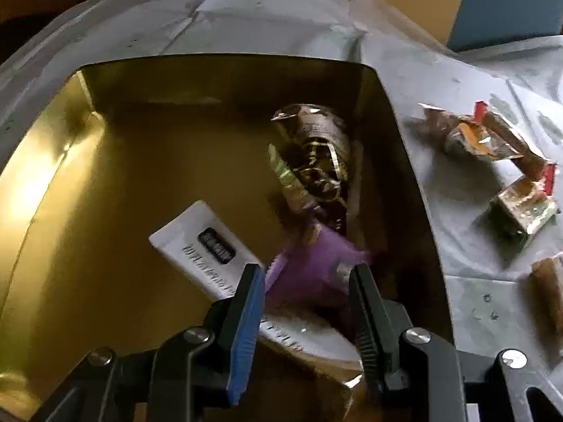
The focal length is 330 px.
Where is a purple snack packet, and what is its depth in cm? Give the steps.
Pixel: (313, 267)
Endpoints: (298, 303), (335, 231)
Span in the image = sqrt((335 - 298)^2 + (303 - 231)^2) = 81 px
Physical span: about 4.3 cm
Depth = focal length * physical span / span in the image = 330 * 4.3 / 81 = 17.5 cm
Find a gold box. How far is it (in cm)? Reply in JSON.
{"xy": [62, 197], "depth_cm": 20.7}
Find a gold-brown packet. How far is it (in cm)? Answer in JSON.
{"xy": [313, 154], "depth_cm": 21.1}
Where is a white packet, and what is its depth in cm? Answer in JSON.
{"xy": [201, 251], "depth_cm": 19.2}
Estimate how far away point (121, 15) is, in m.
0.38
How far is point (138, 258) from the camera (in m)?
0.19
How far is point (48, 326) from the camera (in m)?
0.15
